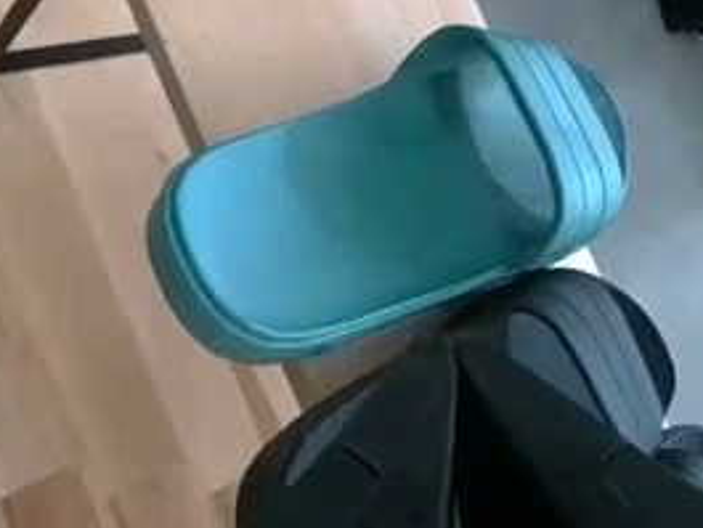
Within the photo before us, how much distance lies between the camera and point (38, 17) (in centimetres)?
46.8

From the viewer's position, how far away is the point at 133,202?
470mm

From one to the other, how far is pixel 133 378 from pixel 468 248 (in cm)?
19.7

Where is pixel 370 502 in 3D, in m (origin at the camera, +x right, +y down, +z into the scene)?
(0.001, 0.018, 0.064)

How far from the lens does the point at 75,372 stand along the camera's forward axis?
427 millimetres

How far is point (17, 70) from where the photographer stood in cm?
44.8

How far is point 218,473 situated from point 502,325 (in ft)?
0.653

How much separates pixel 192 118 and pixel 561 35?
226.1 centimetres

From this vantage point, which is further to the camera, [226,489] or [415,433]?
[226,489]

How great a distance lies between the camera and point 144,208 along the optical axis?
47.4cm

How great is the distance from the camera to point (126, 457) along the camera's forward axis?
0.431 m

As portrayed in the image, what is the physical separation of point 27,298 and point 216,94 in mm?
158

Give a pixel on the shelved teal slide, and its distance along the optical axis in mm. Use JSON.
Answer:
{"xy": [391, 205], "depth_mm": 338}

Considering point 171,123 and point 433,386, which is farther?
point 171,123

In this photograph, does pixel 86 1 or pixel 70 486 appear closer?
pixel 70 486

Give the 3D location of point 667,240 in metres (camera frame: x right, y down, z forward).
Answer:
(0.908, -0.070, 2.433)

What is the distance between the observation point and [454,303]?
1.127 ft

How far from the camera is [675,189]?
8.341 ft
